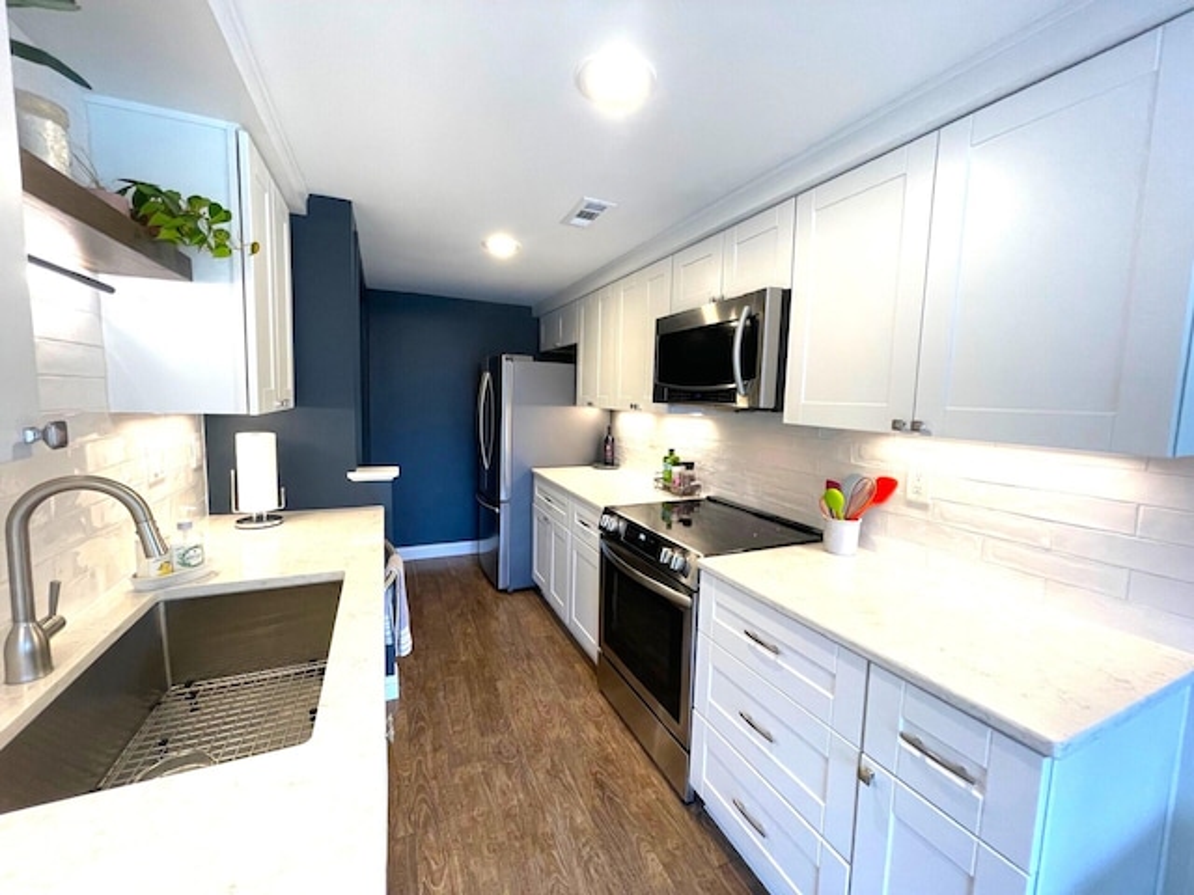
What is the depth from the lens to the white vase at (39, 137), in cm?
86.5
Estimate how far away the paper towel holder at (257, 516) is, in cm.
200.8
